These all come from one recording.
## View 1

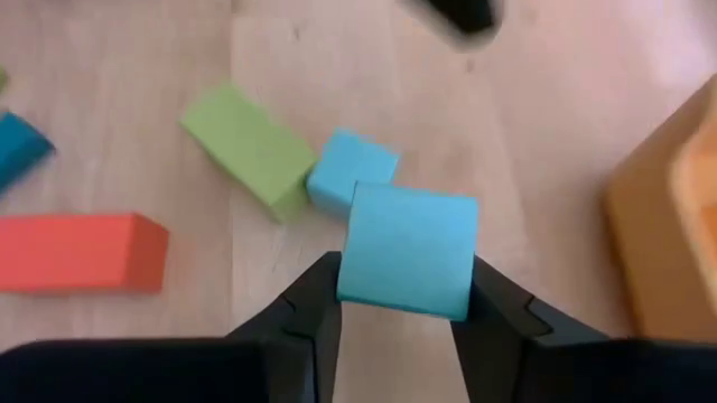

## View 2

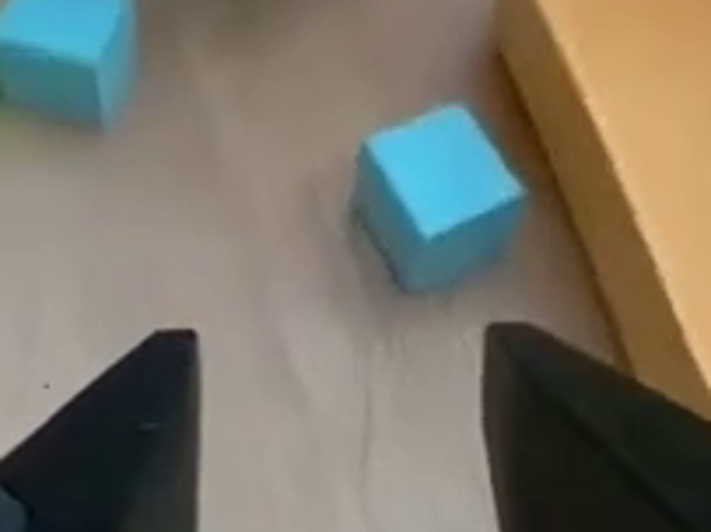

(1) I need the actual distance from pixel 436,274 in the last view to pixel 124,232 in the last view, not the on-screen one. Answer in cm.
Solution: 8.0
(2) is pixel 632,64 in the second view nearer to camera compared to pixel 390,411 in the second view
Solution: no
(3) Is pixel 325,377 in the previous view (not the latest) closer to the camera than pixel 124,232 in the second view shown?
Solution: yes
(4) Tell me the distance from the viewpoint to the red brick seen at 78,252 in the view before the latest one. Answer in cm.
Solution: 13.9
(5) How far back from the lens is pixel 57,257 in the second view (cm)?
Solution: 28.5
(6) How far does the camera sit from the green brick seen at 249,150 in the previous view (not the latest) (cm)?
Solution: 15.2
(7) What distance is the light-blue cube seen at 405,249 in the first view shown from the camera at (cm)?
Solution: 8.3
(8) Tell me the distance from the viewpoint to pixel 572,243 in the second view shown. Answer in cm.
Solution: 30.5
